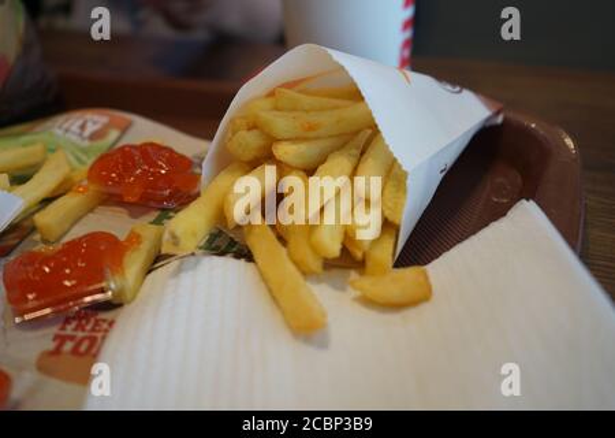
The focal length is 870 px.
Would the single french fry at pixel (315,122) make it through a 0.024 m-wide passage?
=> yes
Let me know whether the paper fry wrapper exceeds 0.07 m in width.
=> yes
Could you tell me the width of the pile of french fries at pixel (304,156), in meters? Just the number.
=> 0.11
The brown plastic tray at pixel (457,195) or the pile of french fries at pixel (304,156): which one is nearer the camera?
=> pile of french fries
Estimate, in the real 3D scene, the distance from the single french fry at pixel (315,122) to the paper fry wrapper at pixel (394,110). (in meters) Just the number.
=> 0.04
